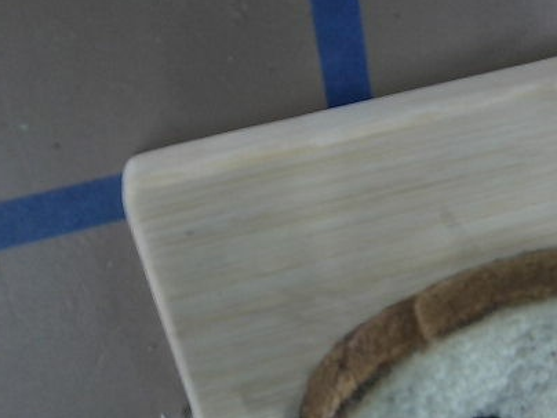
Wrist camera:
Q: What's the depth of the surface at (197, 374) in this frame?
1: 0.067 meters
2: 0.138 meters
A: 2: 0.138 meters
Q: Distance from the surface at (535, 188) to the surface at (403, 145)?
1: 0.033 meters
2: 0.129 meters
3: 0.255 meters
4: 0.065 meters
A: 1: 0.033 meters
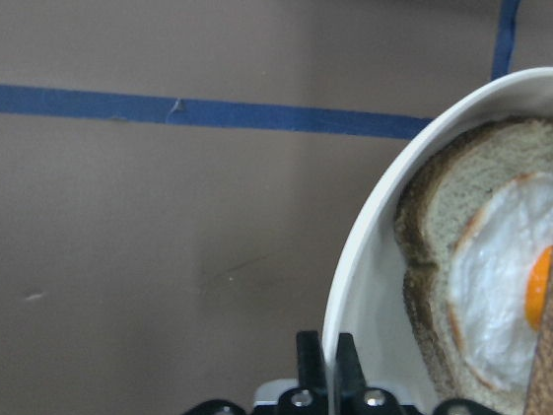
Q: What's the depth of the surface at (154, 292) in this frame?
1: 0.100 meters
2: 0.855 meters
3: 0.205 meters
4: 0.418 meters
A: 3: 0.205 meters
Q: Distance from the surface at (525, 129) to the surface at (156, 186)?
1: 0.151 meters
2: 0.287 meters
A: 1: 0.151 meters
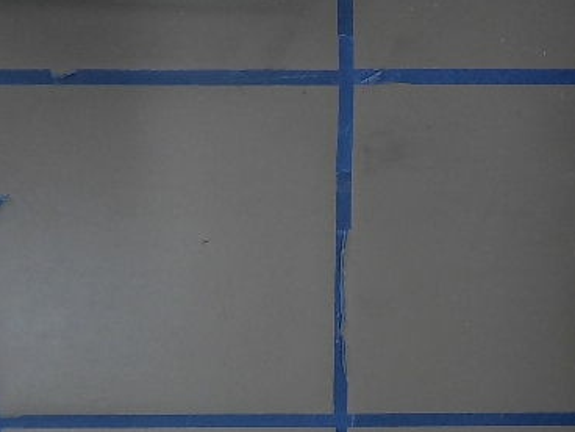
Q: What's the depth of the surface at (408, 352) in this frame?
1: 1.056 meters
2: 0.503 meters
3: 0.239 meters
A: 2: 0.503 meters
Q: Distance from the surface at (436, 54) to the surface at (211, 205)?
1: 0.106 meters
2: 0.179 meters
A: 2: 0.179 meters
